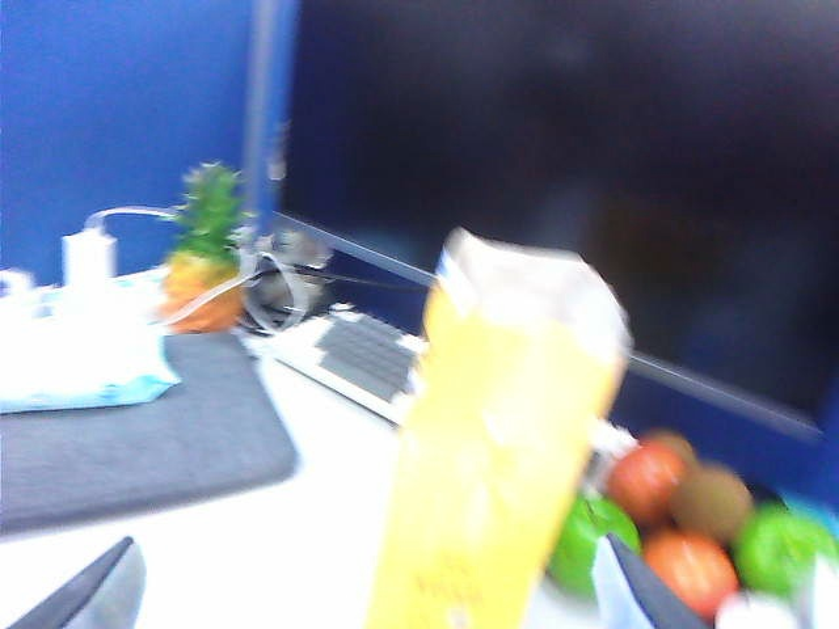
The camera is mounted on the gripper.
- fingertips to the yellow paper bag located at <522, 366> along approach axis: 18.8 cm.
- the yellow paper bag located at <522, 366> L/R: Right.
